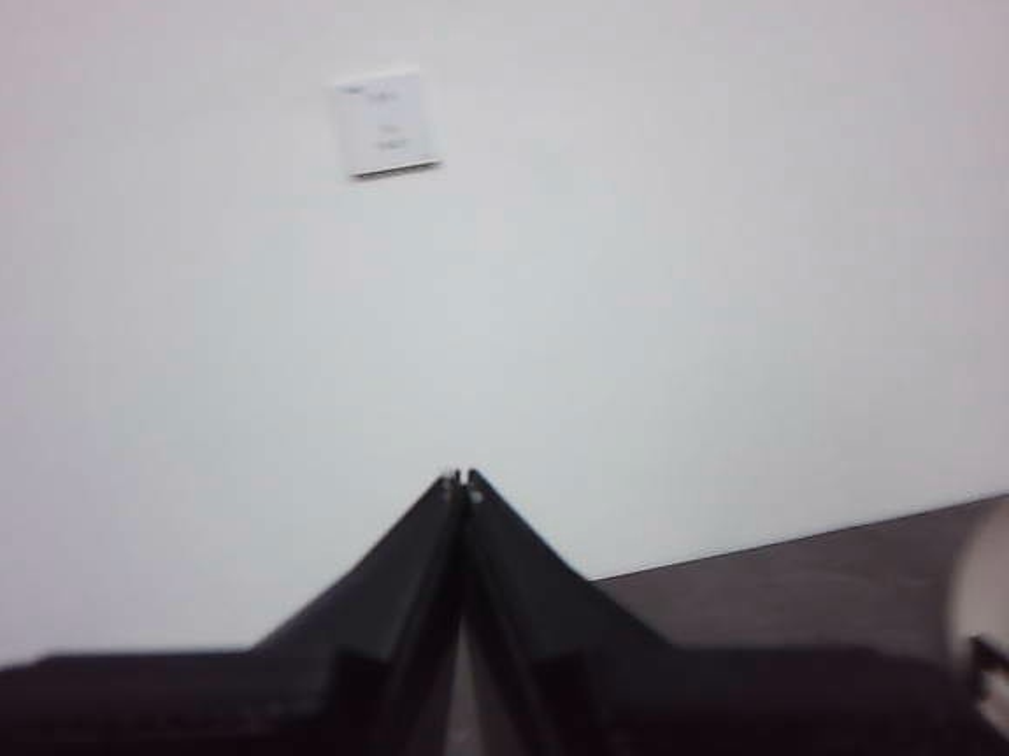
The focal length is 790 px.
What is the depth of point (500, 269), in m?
0.797
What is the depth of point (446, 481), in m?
0.127
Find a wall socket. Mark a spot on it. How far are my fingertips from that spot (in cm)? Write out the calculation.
Where the fingertips would meet: pixel (460, 497), depth: about 13.3 cm
Wall socket: pixel (388, 121), depth: about 78.3 cm
Ahead = object depth - fingertip depth = 78.3 - 13.3 = 65.0 cm
Right of the fingertips: about -7.0 cm
Down from the fingertips: about -23.8 cm
Straight-line distance = sqrt(ahead^2 + right^2 + down^2) = sqrt(65.0^2 + (-7.0)^2 + (-23.8)^2) = 69.6 cm
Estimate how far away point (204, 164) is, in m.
0.771
